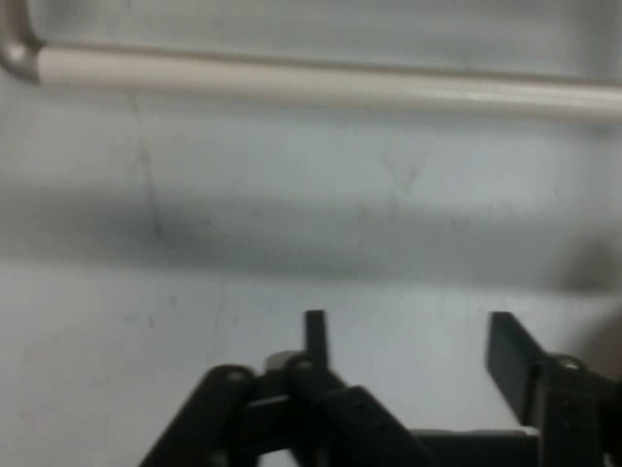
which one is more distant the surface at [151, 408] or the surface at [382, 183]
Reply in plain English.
Of the pair the surface at [151, 408] and the surface at [382, 183], the one farther out is the surface at [382, 183].
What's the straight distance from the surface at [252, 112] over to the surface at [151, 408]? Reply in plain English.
Going straight from the surface at [252, 112] to the surface at [151, 408] covers 0.182 m.
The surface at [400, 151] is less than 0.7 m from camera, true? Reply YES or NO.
YES
